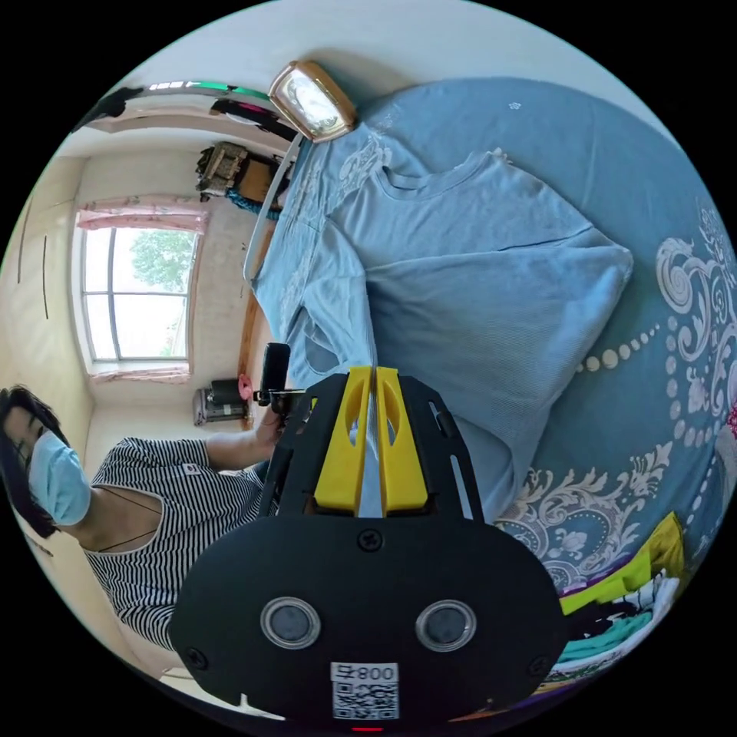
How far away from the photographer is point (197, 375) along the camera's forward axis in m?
3.66

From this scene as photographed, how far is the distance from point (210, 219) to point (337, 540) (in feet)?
12.73

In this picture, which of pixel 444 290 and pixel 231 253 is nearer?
pixel 444 290

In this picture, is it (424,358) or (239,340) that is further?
(239,340)

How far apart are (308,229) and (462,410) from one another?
33.22 inches

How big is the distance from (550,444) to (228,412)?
499.4cm

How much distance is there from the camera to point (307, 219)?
727 millimetres

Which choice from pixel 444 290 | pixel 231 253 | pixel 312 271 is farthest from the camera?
pixel 231 253

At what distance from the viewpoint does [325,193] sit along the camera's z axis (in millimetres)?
629

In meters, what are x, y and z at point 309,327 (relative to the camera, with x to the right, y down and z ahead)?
(-0.201, -0.154, 0.675)

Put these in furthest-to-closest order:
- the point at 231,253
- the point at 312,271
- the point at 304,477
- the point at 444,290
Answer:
the point at 231,253
the point at 312,271
the point at 444,290
the point at 304,477

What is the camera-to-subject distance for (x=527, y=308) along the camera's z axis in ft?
0.81

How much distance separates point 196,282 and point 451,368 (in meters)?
4.05

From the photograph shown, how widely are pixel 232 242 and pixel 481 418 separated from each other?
153.27 inches

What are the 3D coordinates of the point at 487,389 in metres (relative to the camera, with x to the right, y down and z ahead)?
(0.176, 0.023, 0.295)

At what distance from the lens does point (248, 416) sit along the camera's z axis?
13.416 ft

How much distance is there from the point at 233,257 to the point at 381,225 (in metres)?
3.56

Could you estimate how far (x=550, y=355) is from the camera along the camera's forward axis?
216mm

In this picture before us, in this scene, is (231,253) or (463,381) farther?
(231,253)

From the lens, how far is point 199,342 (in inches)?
130.57

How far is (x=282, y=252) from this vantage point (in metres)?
0.91

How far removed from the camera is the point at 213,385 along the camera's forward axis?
3.80 m

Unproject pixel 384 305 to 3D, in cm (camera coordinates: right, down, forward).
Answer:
(2.8, -14.6, 44.2)
